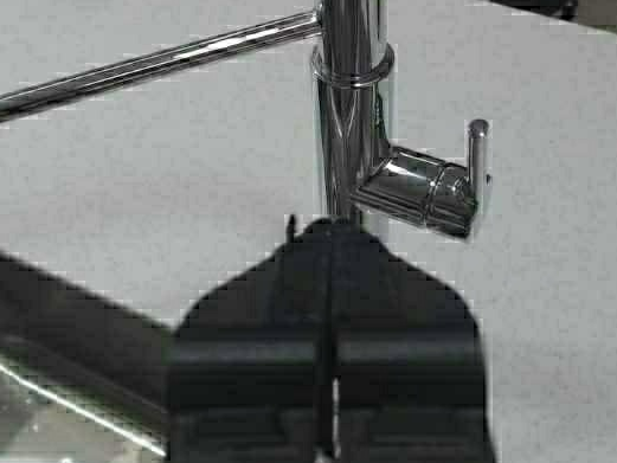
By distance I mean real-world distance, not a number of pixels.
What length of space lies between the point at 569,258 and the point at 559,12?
764 mm

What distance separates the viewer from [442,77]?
2.308 feet

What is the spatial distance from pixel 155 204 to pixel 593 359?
0.36m

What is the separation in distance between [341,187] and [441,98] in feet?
1.10

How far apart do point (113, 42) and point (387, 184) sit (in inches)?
18.75

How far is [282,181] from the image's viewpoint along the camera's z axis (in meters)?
0.63

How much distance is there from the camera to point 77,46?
75.8 cm

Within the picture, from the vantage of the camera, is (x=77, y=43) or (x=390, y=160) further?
(x=77, y=43)

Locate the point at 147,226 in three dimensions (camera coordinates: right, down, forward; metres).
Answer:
(-0.127, -0.004, 0.615)

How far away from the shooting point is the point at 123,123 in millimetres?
688

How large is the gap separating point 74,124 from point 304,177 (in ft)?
0.71

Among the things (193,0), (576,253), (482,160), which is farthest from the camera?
(193,0)

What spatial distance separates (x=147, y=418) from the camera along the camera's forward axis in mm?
543

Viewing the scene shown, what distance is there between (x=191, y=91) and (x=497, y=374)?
376 mm

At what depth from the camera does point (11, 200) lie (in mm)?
643

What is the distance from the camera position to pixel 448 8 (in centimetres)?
76.7

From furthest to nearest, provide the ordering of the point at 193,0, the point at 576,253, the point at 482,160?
the point at 193,0 > the point at 576,253 > the point at 482,160

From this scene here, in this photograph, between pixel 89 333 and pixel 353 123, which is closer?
pixel 353 123

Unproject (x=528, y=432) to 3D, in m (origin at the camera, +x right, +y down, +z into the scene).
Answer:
(0.146, 0.134, 0.505)

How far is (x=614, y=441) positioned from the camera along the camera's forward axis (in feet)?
1.63

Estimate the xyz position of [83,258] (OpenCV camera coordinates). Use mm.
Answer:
(-172, 21, 601)

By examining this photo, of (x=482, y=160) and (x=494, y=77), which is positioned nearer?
(x=482, y=160)

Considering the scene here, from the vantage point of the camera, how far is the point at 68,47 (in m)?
0.76
